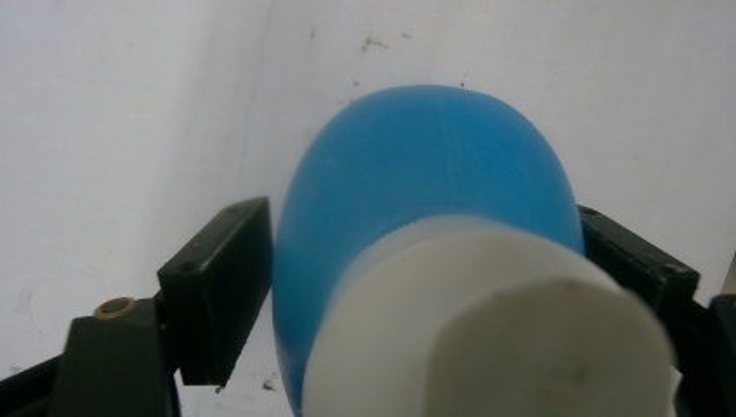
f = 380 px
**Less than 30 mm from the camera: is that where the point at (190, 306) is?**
no

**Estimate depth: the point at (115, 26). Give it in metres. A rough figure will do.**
0.21 m

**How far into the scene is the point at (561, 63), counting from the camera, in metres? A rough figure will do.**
0.21 m

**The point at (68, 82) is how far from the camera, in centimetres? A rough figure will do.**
21 cm

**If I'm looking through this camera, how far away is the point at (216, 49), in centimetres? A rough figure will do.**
21 cm

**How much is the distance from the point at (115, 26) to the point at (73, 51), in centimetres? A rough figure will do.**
3 cm

